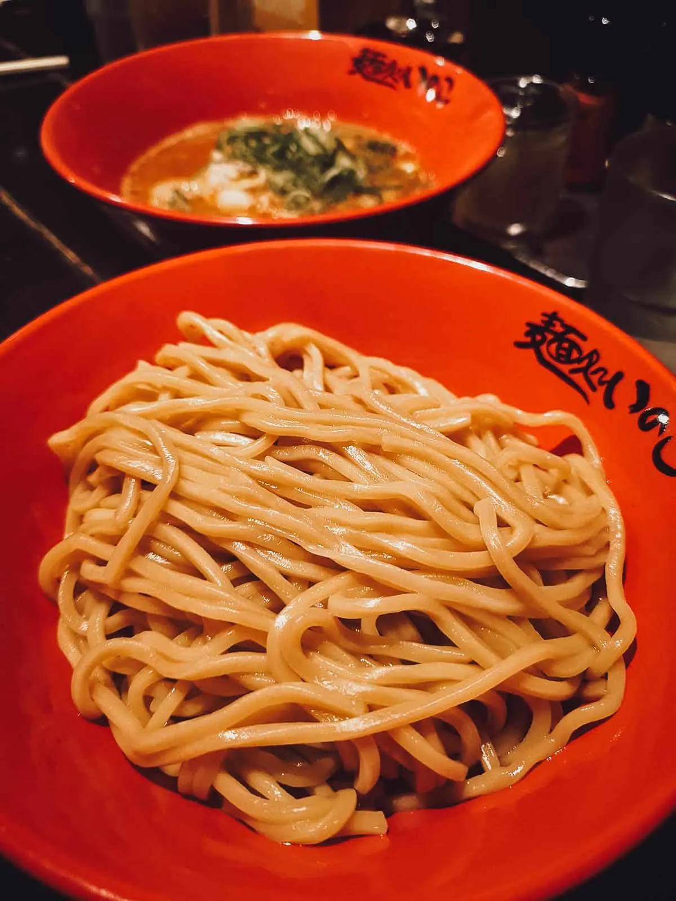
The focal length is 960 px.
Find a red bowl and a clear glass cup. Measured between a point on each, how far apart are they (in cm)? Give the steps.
Red bowl: pixel (272, 89), depth ≈ 50.2 cm
Clear glass cup: pixel (521, 163), depth ≈ 42.9 cm
Gap across the image ≈ 13.1 cm
Depth gap = 50.2 − 42.9 = 7.3 cm
Total distance = √(gap across the image² + depth gap²) = √(13.1² + 7.3²) = 15.0 cm
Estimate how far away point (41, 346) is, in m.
0.31
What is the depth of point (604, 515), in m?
0.29
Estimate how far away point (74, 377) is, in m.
0.32
